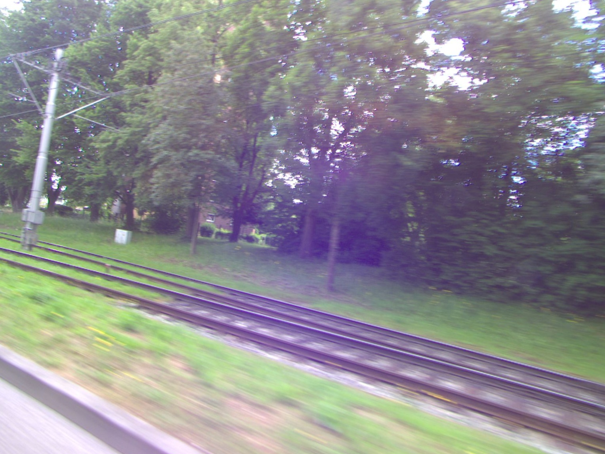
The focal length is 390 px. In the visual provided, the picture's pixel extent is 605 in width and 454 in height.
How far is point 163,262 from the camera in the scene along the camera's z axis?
729 inches

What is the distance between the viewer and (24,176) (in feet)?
109

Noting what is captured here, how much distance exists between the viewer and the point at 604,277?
41.3 ft

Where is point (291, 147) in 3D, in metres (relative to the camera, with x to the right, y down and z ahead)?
(-0.39, -2.65, 13.69)

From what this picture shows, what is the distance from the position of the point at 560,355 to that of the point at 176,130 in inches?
675

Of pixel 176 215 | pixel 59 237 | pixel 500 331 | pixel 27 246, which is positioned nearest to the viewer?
pixel 500 331

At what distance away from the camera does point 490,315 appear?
1245 cm

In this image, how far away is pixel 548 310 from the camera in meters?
13.8

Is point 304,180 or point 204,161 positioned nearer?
point 304,180

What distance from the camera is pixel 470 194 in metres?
15.7

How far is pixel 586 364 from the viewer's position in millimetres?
9061

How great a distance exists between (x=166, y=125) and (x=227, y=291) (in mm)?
9841

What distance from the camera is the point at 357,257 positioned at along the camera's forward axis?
73.1ft

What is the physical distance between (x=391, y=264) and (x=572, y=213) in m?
6.99

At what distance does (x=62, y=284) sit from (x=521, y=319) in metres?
13.5

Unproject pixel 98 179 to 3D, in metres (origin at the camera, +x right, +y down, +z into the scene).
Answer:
(-13.26, -2.92, 25.27)

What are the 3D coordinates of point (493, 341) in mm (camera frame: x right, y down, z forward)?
(4929, 2854, 10036)

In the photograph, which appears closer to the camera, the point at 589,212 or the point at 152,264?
the point at 589,212

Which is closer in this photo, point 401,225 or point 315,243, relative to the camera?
point 401,225

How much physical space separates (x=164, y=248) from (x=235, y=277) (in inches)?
301

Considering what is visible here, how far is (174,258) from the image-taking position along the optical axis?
1947 cm

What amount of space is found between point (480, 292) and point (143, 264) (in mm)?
14068

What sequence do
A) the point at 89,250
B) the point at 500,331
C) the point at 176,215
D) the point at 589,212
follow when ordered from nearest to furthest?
the point at 500,331 → the point at 589,212 → the point at 89,250 → the point at 176,215
